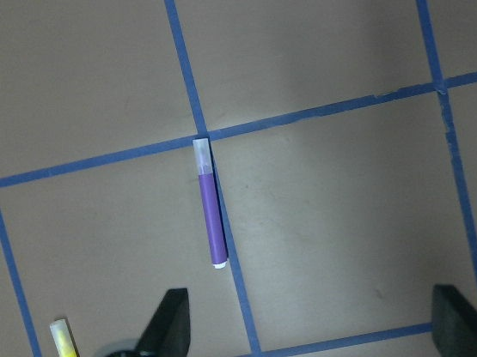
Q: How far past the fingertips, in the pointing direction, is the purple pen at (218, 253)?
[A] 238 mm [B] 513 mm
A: [A] 238 mm
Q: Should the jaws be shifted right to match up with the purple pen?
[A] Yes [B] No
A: [B] No
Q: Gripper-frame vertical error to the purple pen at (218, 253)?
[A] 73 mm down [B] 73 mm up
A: [A] 73 mm down
